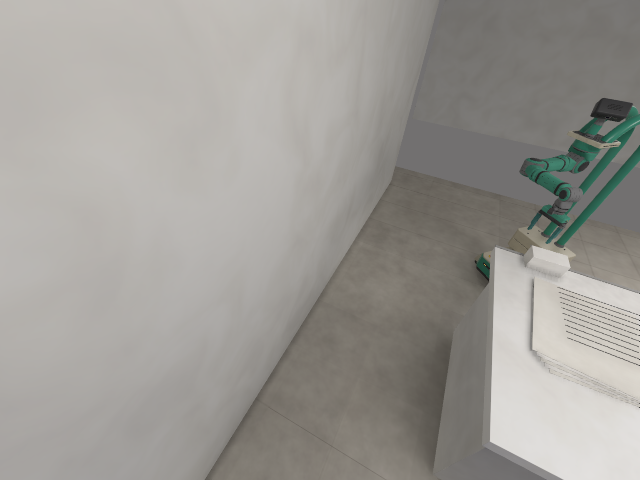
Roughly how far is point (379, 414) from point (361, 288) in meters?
1.009

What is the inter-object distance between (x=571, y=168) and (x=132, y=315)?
2504 mm

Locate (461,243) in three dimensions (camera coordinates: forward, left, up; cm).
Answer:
(308.7, -157.4, -3.9)

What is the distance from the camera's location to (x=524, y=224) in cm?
343.2

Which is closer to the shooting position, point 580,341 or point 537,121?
point 580,341

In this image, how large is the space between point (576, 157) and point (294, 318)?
2.173 meters

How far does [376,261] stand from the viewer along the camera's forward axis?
9.172 feet

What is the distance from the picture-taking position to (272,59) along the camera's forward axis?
0.822 m

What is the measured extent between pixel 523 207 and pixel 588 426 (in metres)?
3.412

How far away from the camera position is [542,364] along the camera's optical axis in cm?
117.6

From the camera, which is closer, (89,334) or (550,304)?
(89,334)

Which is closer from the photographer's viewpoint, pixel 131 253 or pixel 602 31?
pixel 131 253

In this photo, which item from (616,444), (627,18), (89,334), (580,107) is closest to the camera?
(89,334)

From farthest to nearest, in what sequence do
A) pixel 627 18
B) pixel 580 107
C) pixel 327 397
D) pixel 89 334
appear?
pixel 580 107, pixel 627 18, pixel 327 397, pixel 89 334

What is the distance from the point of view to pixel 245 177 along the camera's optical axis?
902 mm

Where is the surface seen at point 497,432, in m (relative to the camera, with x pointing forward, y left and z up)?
(0.979, -0.626, -0.679)

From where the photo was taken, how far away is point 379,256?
9.356 ft

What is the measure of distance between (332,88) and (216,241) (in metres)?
0.870

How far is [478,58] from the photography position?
5.047 m

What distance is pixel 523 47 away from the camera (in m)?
4.706

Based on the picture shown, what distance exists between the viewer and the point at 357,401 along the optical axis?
1830mm

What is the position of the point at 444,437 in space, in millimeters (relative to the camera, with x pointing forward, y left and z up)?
(1566, -702, -1114)

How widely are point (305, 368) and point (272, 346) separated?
378 mm
